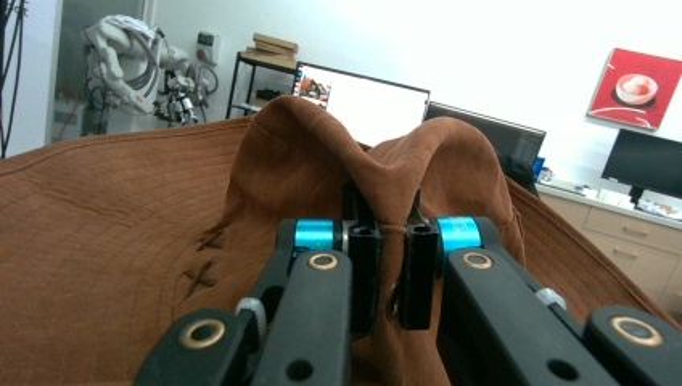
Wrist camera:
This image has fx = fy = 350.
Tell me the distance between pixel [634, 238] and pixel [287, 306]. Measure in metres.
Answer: 2.853
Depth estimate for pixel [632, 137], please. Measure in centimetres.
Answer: 241.5
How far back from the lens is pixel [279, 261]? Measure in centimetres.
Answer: 8.0
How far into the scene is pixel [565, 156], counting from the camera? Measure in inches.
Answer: 105.5
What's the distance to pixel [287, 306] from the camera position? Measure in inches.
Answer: 2.3
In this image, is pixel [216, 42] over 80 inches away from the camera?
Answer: yes
